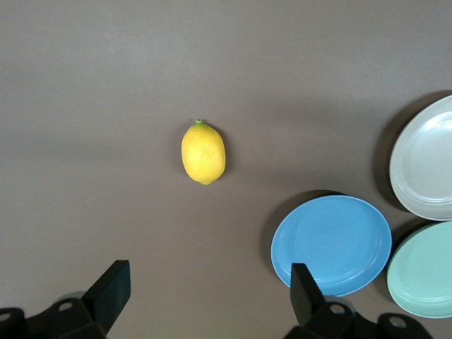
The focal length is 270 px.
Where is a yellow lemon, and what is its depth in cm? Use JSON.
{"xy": [203, 151], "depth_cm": 37.3}
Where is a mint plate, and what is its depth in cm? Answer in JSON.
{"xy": [424, 275], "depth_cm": 48.3}
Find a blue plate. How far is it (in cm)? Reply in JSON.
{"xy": [332, 243], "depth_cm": 47.0}
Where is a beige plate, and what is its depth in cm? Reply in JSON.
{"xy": [424, 158], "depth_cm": 41.7}
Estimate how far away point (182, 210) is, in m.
0.467
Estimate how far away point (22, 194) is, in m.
0.467
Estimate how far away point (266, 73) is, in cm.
39.5
